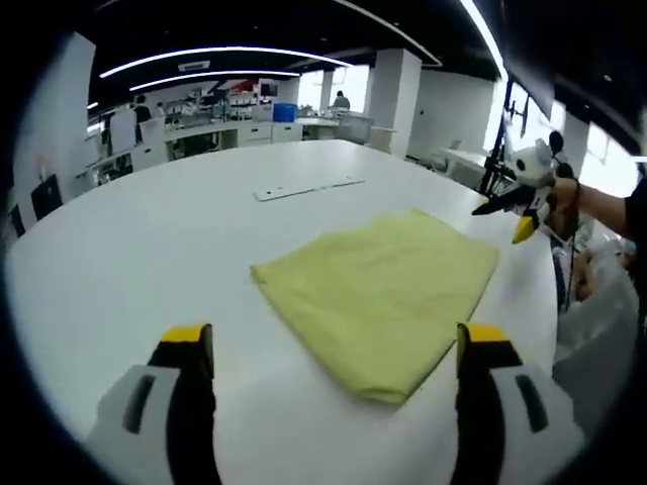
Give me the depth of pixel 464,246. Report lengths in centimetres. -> 34.4 centimeters.
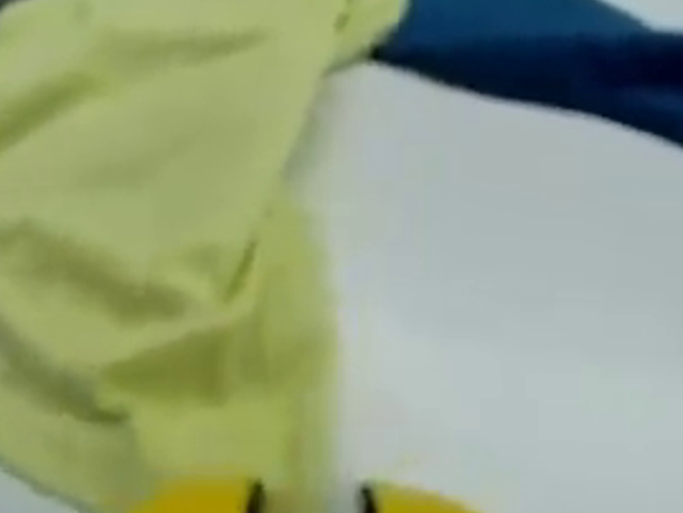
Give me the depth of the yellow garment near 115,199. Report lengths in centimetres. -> 19.1 centimeters.
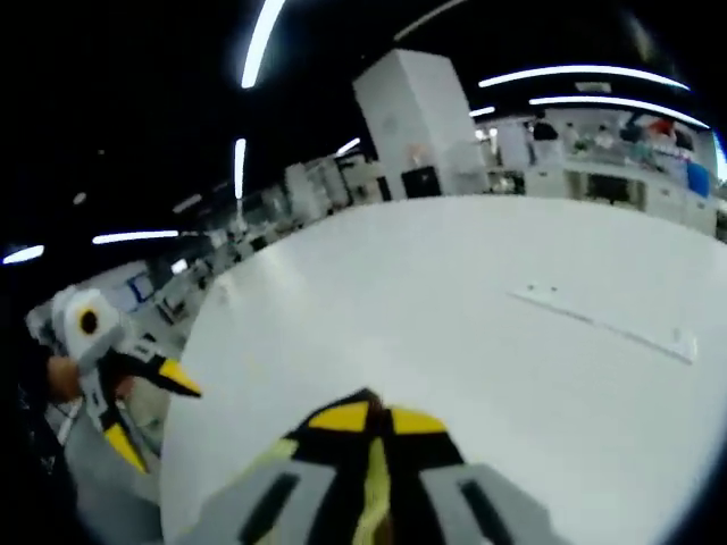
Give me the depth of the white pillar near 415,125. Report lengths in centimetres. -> 220.8 centimeters.
